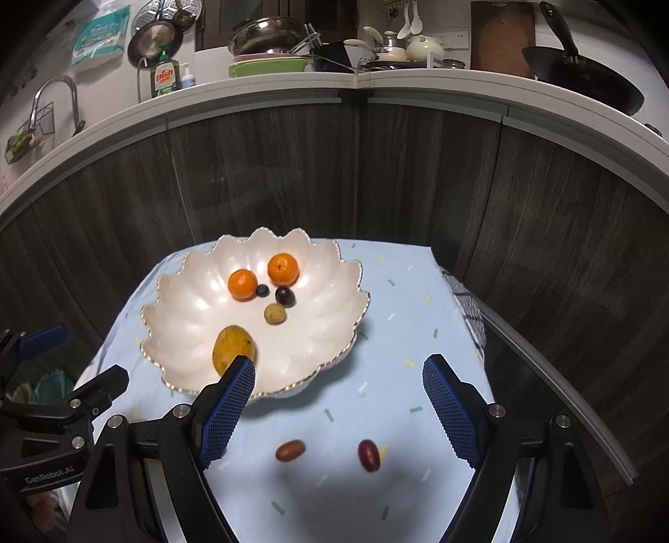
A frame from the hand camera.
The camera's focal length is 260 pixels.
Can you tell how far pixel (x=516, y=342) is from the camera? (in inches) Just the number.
14.6
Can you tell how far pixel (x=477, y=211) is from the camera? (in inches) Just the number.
14.6
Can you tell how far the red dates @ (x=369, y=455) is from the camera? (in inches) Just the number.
7.7
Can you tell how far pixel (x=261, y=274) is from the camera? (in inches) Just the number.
15.3
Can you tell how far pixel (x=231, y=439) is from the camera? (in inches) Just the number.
8.4
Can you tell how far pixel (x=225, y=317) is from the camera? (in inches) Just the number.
13.3
